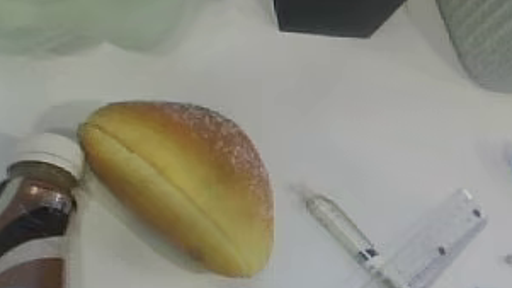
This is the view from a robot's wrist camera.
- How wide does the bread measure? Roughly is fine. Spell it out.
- Seven centimetres.
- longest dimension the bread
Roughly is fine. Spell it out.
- Eleven centimetres.
